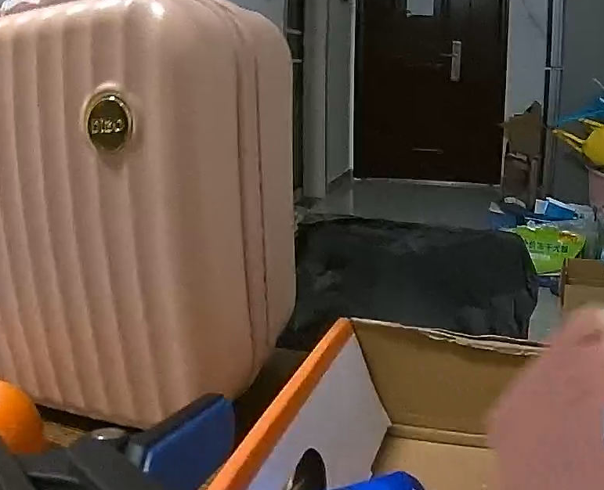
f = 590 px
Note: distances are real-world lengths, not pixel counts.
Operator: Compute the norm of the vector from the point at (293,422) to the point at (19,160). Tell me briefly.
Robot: Around 188 mm.
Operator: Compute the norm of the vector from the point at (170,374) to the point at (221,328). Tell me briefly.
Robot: Around 35 mm.
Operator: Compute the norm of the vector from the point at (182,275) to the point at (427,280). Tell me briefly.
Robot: Around 852 mm.
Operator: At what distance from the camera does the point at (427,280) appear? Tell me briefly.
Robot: Depth: 1069 mm.
